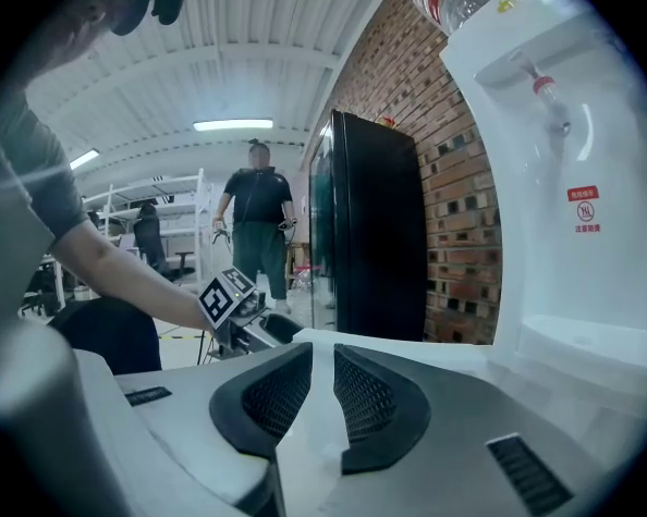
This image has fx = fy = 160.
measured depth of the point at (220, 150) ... 267.0 cm.
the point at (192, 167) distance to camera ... 256.7 cm.
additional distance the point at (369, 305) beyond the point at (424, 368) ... 46.6 cm.
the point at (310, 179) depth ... 79.0 cm.
